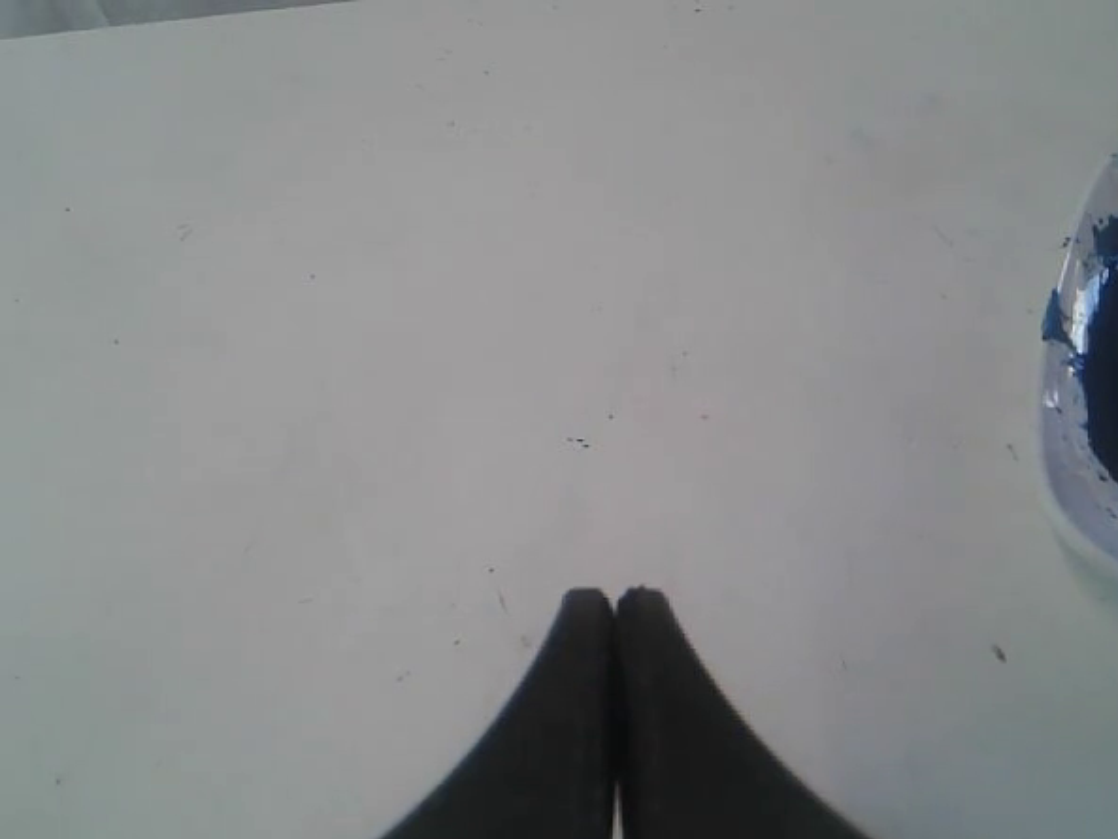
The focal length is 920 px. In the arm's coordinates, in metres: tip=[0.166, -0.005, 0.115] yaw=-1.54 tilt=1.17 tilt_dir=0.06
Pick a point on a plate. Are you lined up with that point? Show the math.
Plate: pixel (1066, 406)
Where the gripper would land if it went straight down: below the image
Offset right in the image ~ 0.141 m
Offset up in the image ~ 0.157 m
Image right, in the arm's axes = (cos(yaw), sin(yaw)) = (cos(-1.54), sin(-1.54)) = (0.031, -1.000)
Image up, in the arm's axes = (-sin(yaw), cos(yaw)) = (1.000, 0.031)
Move = offset right * image right + offset up * image up = 0.141 * (0.031, -1.000) + 0.157 * (1.000, 0.031) = (0.161, -0.136) m
Goal = tip + move = (0.166, -0.005) + (0.161, -0.136) = (0.327, -0.141) m
Length of the move = sqrt(0.161**2 + (-0.136)**2) = 0.211 m
Lined up (within 0.02 m)? 0.211 >= 0.02, so no
